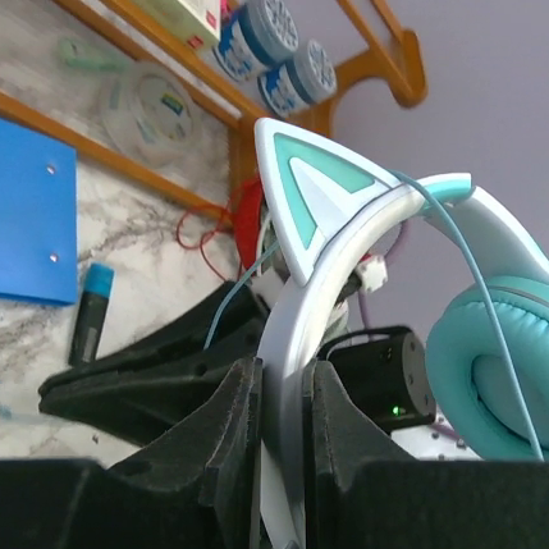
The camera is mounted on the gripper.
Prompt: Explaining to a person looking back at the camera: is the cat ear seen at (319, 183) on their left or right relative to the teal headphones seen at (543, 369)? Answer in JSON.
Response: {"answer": "right"}

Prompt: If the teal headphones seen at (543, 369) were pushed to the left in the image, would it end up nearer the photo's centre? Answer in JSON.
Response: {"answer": "yes"}

